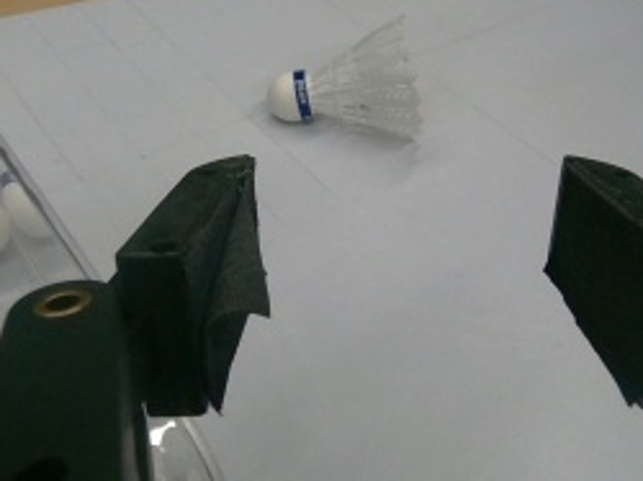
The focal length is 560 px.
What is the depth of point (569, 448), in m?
0.204
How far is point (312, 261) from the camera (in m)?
0.244
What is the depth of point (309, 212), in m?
0.263
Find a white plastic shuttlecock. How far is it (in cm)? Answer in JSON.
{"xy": [361, 91], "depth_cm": 27.7}
